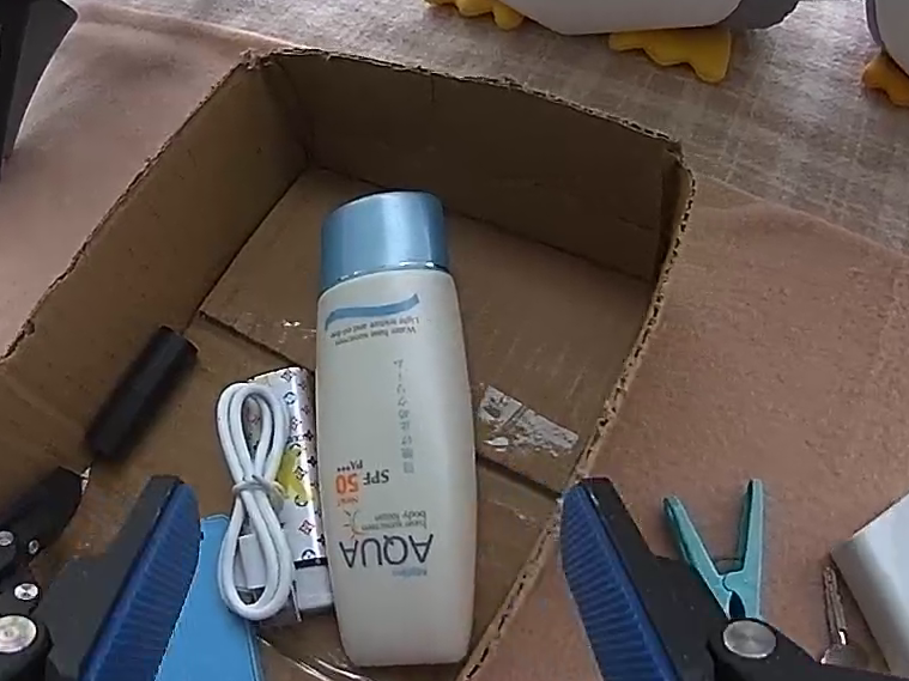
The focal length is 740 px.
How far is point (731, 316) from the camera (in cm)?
23.2
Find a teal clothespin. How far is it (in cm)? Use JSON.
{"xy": [751, 548], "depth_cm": 18.3}
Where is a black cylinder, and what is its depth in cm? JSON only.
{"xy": [141, 391], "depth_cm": 25.5}
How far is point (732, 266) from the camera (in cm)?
24.1
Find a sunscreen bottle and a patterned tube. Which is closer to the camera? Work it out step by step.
Sunscreen bottle: at (399, 451), depth ~ 20.2 cm
Patterned tube: at (297, 427), depth ~ 23.5 cm
Comparison: 20.2 < 23.5
Closer to the camera: sunscreen bottle
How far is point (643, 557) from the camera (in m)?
0.092
